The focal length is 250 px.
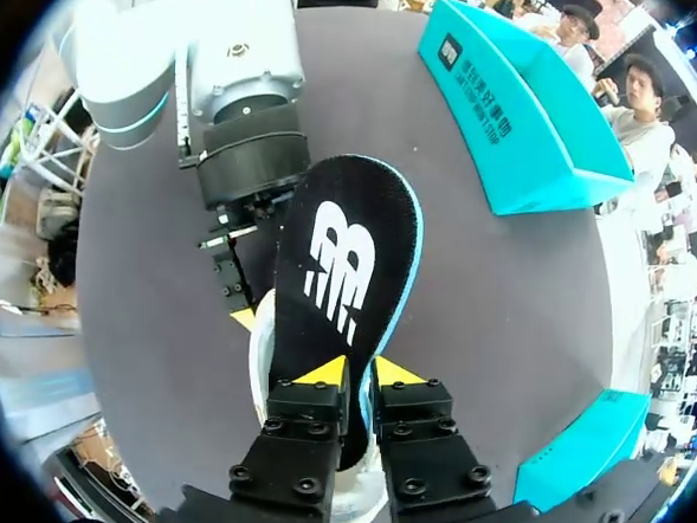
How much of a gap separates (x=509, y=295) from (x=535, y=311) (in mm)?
60

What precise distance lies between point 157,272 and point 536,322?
500 millimetres

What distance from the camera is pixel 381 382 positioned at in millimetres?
86

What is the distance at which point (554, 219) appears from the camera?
0.995ft

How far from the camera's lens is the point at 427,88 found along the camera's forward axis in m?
0.319

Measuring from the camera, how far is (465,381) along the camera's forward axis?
0.816 ft

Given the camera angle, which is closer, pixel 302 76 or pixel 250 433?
pixel 302 76

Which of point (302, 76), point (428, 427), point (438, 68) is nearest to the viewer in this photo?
point (428, 427)

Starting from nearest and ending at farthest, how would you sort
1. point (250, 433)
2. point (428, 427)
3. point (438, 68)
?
1. point (428, 427)
2. point (250, 433)
3. point (438, 68)

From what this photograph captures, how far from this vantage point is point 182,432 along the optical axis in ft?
0.668

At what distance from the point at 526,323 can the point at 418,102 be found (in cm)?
35.6

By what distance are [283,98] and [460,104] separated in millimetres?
271

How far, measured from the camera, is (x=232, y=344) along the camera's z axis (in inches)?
9.17

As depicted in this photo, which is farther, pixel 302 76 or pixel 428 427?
pixel 302 76

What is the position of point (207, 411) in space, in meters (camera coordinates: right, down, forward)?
(-0.165, 0.170, 0.215)

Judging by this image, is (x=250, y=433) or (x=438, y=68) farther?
(x=438, y=68)

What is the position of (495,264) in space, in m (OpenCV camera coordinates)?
(0.185, 0.003, 0.277)

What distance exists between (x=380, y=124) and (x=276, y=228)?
7.56 inches

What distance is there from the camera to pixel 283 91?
0.150 meters

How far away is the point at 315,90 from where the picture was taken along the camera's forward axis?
11.69 inches

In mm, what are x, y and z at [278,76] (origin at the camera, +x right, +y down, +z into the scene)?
(-51, -130, 135)

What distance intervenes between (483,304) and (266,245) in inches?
10.18

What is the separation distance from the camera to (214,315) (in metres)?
0.236
